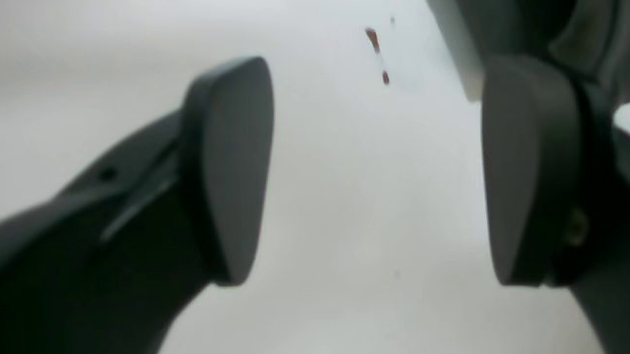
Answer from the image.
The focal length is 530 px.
**At what distance from the camera does pixel (325, 323) appear (inches)?**
7.7in

**Pixel (424, 71) and pixel (86, 50): distance (inches)?**
4.8in

**Tell me how far into the scene pixel (86, 50) sits, measured from the camera. (in inches)**
7.6in

**Pixel (424, 71) is how far from the camera (inches)?**
7.9in

**How far is pixel (419, 54) from me, looking through this camera (inches)?**
7.9in

**Length of the straight line joining pixel (392, 309) and pixel (325, 323) (inches)?**
1.0in

**Could you estimate how far pixel (535, 305) is from the camera (inches)?**
7.9in

